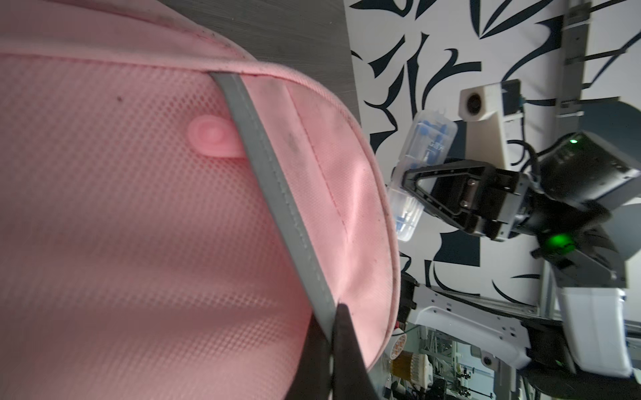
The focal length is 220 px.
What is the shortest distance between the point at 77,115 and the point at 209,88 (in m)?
0.034

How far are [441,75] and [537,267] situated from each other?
0.555 m

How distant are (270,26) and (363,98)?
1.292ft

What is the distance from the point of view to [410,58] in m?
0.587

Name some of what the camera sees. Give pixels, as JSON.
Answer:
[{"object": "grey reflective strip", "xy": [264, 166]}, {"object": "clear plastic box", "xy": [430, 138]}]

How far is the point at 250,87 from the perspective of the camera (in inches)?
2.86

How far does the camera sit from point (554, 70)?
474mm

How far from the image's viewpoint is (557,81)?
47.8 centimetres

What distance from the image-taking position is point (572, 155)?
21.3 centimetres

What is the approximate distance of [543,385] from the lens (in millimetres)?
337

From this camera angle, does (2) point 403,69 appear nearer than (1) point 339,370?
No

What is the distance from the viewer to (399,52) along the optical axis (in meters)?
0.594

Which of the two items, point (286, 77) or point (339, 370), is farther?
point (286, 77)

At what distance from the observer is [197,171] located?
0.237ft

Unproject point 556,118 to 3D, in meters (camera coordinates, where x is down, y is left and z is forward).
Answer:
(-0.148, -0.501, 0.489)

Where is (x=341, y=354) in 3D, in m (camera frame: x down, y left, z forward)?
(0.047, -0.004, 0.068)

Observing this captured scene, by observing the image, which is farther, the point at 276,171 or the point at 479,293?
the point at 479,293

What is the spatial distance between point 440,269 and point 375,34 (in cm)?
70.8
